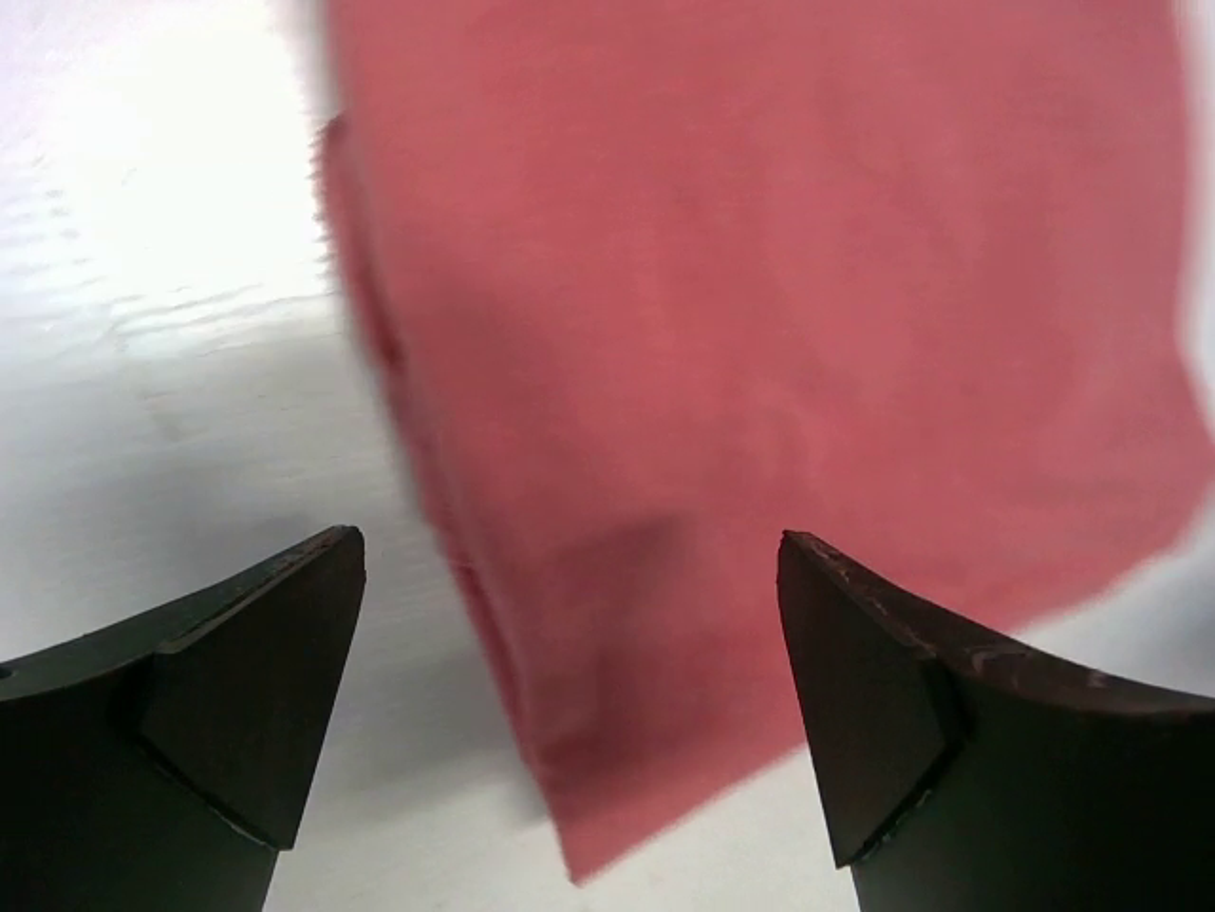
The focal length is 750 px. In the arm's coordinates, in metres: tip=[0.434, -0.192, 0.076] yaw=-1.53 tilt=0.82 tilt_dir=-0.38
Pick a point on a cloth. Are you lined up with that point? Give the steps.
Cloth: pixel (710, 274)
Going straight down, the gripper lands at: (517, 514)
Error right in the image ≈ 0.052 m
Error up in the image ≈ 0.058 m
Image right, in the arm's axes = (cos(yaw), sin(yaw)) = (cos(-1.53), sin(-1.53)) = (0.041, -0.999)
Image up, in the arm's axes = (-sin(yaw), cos(yaw)) = (0.999, 0.041)
Move = error right * image right + error up * image up = 0.052 * (0.041, -0.999) + 0.058 * (0.999, 0.041) = (0.060, -0.050) m
Target = tip + move = (0.434, -0.192) + (0.060, -0.050) = (0.494, -0.242) m
Distance to move = sqrt(0.060^2 + (-0.050)^2) = 0.078 m
Lined up (within 0.02 m)? 0.078 >= 0.02, so no
